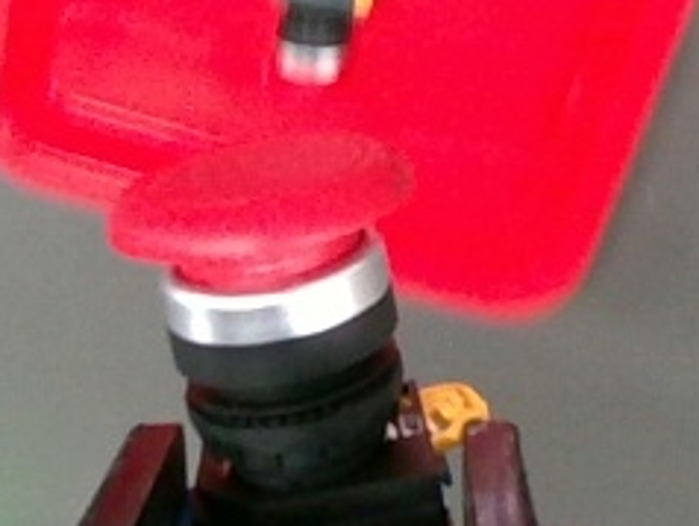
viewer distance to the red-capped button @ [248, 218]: 13 cm
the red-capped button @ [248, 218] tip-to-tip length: 4 cm
